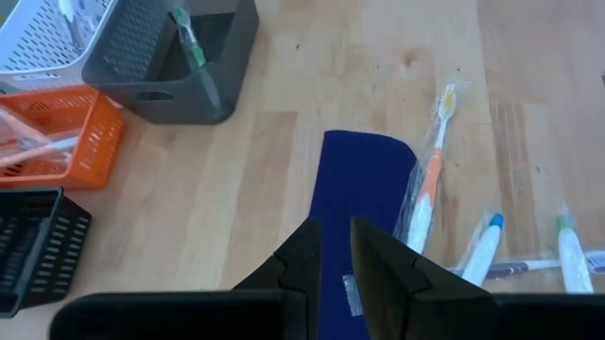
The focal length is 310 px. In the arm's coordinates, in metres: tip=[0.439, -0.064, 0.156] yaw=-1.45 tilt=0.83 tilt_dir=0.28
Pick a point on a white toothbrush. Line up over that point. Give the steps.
White toothbrush: pixel (425, 201)
Going straight down, the gripper lands at: (351, 283)
Error right in the image ≈ 0.067 m
Error up in the image ≈ 0.060 m
Image right, in the arm's axes = (cos(yaw), sin(yaw)) = (cos(-1.45), sin(-1.45)) = (0.121, -0.993)
Image up, in the arm's axes = (-sin(yaw), cos(yaw)) = (0.993, 0.121)
Move = error right * image right + error up * image up = 0.067 * (0.121, -0.993) + 0.060 * (0.993, 0.121) = (0.068, -0.059) m
New position = tip + move = (0.439, -0.064) + (0.068, -0.059) = (0.507, -0.123) m
Distance to move = sqrt(0.068^2 + (-0.059)^2) = 0.090 m
Lined up before moving (within 0.02 m)? 0.090 >= 0.02, so no
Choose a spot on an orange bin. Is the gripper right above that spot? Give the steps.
Orange bin: pixel (68, 109)
Going straight down, the gripper lands at: (351, 283)
Error right in the image ≈ -0.318 m
Error up in the image ≈ 0.200 m
Image right, in the arm's axes = (cos(yaw), sin(yaw)) = (cos(-1.45), sin(-1.45)) = (0.121, -0.993)
Image up, in the arm's axes = (-sin(yaw), cos(yaw)) = (0.993, 0.121)
Move = error right * image right + error up * image up = -0.318 * (0.121, -0.993) + 0.200 * (0.993, 0.121) = (0.160, 0.340) m
New position = tip + move = (0.439, -0.064) + (0.160, 0.340) = (0.599, 0.276) m
Distance to move = sqrt(0.160^2 + 0.340^2) = 0.376 m
Lined up (within 0.02 m)? 0.376 >= 0.02, so no
